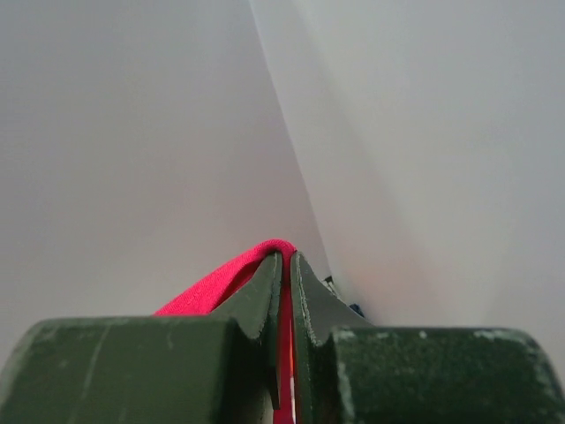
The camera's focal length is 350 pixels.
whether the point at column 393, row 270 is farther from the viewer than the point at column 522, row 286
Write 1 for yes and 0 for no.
1
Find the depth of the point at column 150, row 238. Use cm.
86.0 cm.
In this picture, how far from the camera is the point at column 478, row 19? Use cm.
22.9 cm.
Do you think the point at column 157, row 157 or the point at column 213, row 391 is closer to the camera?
The point at column 213, row 391.
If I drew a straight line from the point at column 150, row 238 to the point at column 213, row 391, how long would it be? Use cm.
89.6 cm.
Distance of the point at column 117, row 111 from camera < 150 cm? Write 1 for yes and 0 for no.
1
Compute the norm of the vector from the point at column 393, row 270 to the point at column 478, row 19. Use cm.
39.5 cm.
